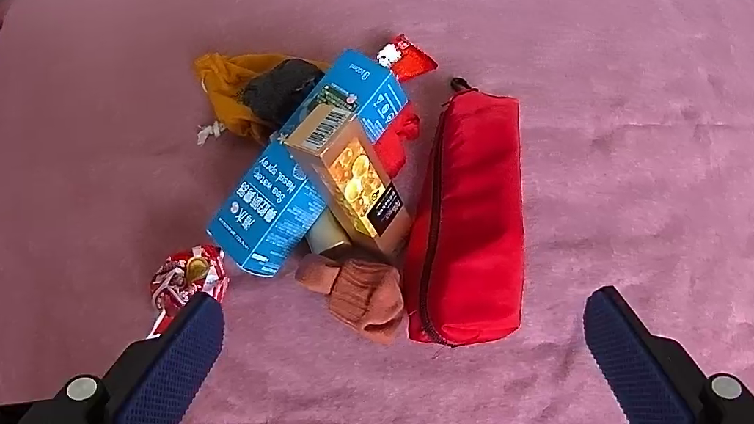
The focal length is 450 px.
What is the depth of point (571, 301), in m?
0.31
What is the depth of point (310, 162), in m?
0.27
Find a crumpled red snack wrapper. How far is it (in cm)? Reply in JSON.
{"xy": [188, 273], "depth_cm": 31.2}
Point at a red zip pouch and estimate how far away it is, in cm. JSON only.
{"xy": [471, 218], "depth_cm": 29.8}
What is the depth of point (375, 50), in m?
0.46
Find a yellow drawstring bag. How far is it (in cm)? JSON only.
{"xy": [229, 94], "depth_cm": 41.3}
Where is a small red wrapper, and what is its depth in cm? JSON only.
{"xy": [408, 57], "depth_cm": 41.7}
